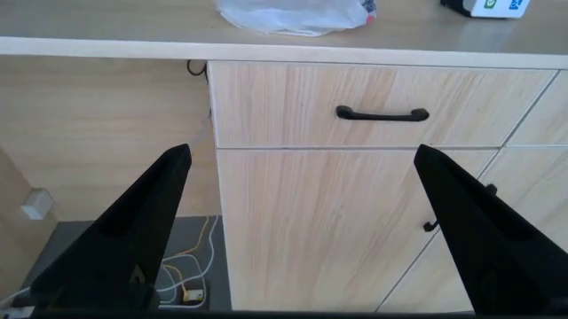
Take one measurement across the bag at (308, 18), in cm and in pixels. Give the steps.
True size ~ 17.9 cm
Edge pixels: (224, 18), (374, 18)
Apparent size = 374 - 224 = 150 px
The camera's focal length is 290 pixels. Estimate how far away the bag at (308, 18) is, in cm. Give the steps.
Depth = focal length * true size / apparent size = 290 * 17.9 / 150 = 34.6 cm
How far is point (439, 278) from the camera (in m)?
0.814
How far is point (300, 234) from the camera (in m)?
0.583
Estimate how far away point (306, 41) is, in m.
0.339
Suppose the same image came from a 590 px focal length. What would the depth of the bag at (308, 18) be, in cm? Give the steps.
Depth = focal length * true size / apparent size = 590 * 17.9 / 150 = 70.4 cm
